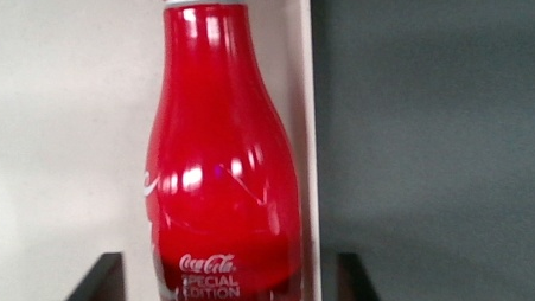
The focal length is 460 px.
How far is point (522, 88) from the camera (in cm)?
17.2
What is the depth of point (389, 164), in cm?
18.0
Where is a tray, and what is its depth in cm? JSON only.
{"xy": [17, 36], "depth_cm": 18.2}
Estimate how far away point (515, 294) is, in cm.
18.3
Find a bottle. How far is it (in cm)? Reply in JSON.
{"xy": [222, 206], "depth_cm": 12.5}
